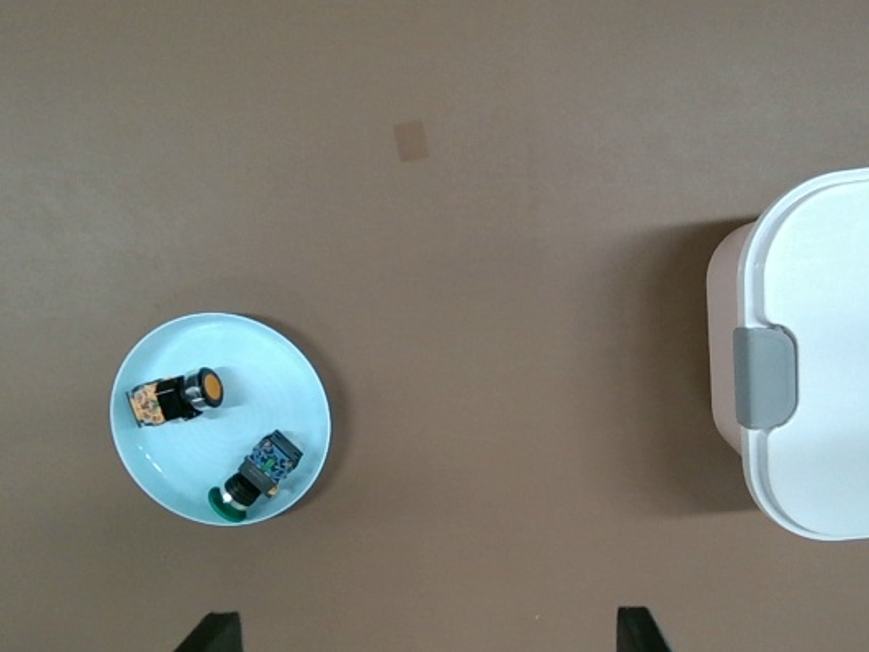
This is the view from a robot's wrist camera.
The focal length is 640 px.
More than 10 in wide: is that true of the blue plate located at x=274, y=389? Return a boolean. False
